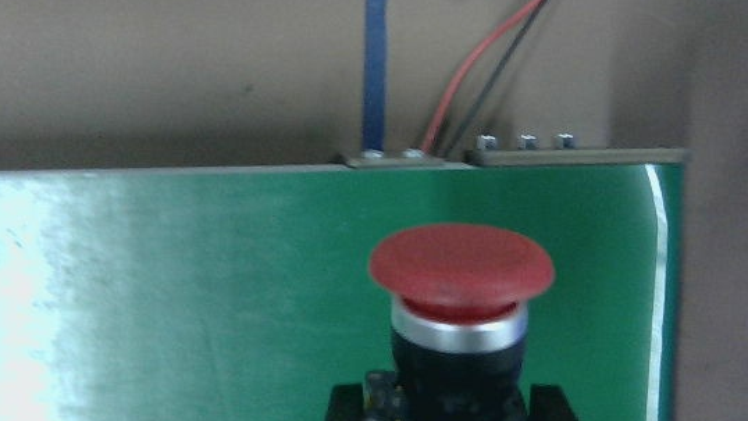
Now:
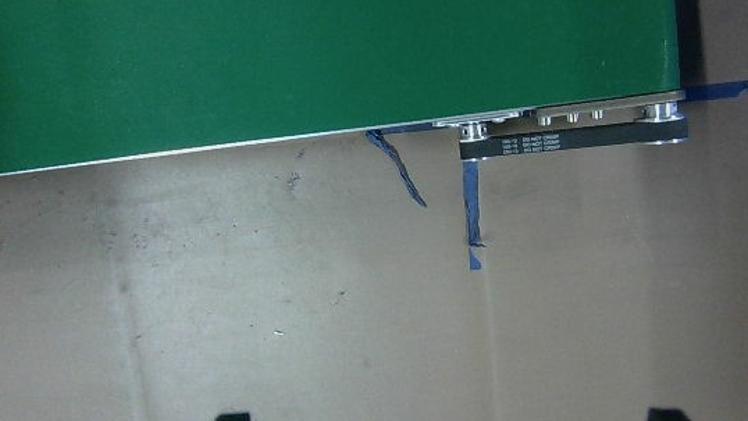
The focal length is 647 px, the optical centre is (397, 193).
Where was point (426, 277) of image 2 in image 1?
out of view
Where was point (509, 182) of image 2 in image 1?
out of view
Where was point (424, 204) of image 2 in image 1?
out of view
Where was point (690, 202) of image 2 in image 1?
out of view
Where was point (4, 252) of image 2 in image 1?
out of view
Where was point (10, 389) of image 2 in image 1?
out of view
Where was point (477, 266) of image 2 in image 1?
out of view
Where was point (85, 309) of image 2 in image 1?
out of view
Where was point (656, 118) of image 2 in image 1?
out of view
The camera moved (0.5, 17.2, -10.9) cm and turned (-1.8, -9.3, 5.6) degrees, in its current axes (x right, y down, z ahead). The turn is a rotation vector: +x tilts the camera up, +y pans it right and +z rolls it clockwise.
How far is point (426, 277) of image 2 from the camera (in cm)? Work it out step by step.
In image 1: out of view, so can't triangulate
Estimated depth ≈ 43.6 cm
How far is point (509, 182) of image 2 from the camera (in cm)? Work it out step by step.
In image 1: out of view, so can't triangulate
Estimated depth ≈ 42.5 cm
